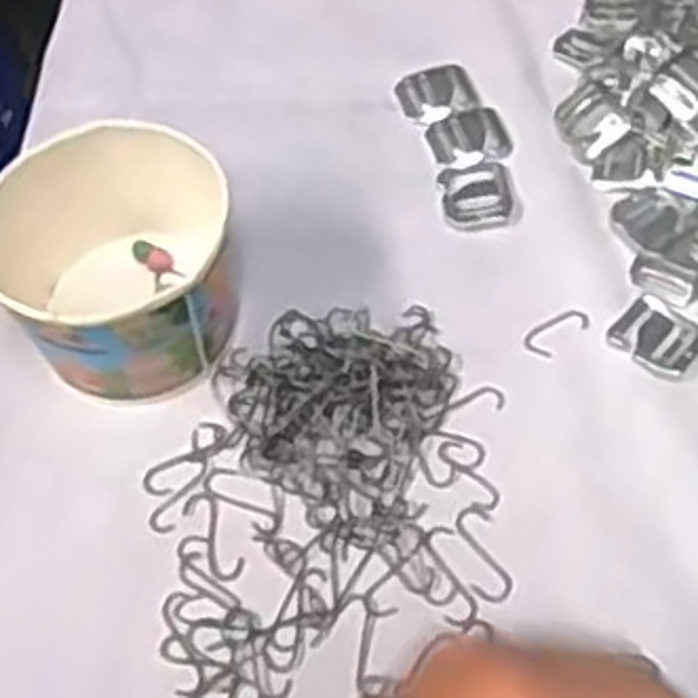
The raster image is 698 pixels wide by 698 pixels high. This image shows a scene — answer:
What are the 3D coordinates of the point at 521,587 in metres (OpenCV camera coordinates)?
(0.063, 0.085, 0.468)

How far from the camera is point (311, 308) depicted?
0.54 m

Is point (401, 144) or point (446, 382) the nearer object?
point (446, 382)

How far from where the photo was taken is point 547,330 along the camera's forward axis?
1.711 ft

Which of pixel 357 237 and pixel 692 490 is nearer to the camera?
pixel 692 490

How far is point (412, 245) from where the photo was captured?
0.55 meters

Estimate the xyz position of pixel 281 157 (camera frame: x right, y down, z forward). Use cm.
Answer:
(-3.1, -8.8, 57.9)

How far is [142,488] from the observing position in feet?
1.65

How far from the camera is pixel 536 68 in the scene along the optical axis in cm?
59.3

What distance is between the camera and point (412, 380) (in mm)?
511

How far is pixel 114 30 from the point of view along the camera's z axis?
629 mm

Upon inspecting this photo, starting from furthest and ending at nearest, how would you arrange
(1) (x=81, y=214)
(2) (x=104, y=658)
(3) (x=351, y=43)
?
(3) (x=351, y=43) → (1) (x=81, y=214) → (2) (x=104, y=658)

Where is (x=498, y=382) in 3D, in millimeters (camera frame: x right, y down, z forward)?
(60, 13, 512)

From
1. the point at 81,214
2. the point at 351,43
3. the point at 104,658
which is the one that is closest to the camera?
the point at 104,658

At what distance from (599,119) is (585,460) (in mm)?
167

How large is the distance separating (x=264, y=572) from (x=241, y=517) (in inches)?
0.93

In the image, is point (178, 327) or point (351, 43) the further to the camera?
point (351, 43)

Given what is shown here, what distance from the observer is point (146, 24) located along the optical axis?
2.068 ft

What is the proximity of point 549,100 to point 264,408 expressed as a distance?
7.84 inches

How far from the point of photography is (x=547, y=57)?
59.7cm

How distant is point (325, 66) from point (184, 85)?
6.8 centimetres

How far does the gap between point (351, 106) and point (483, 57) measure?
0.230 feet

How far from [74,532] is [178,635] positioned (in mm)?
58
